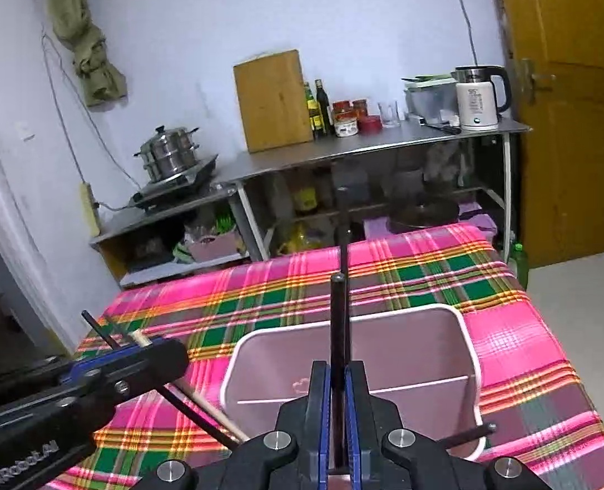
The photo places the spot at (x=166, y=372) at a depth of 0.138 m.
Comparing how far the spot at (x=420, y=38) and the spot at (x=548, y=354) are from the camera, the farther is the spot at (x=420, y=38).
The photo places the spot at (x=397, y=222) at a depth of 1.348 m.
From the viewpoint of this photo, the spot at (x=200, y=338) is 0.469 m away.
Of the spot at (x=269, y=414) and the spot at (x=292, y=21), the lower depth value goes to the spot at (x=269, y=414).
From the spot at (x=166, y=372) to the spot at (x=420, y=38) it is 1.658 m.
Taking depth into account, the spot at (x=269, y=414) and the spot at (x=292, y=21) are 1.611 m apart.
